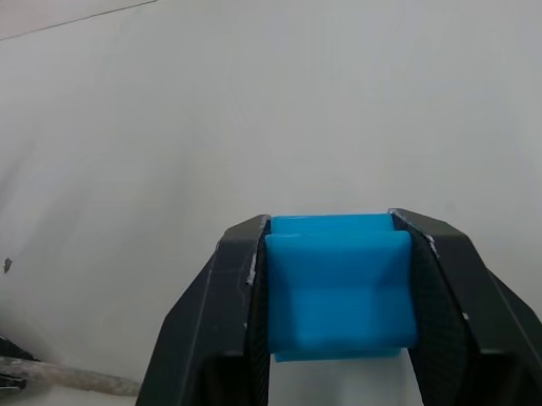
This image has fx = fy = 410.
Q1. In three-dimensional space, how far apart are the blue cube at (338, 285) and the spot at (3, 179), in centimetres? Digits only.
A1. 18.1

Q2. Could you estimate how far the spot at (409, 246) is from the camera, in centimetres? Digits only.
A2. 7.9

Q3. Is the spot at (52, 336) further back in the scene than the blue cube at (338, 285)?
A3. Yep.

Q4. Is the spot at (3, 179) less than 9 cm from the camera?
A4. Nope.

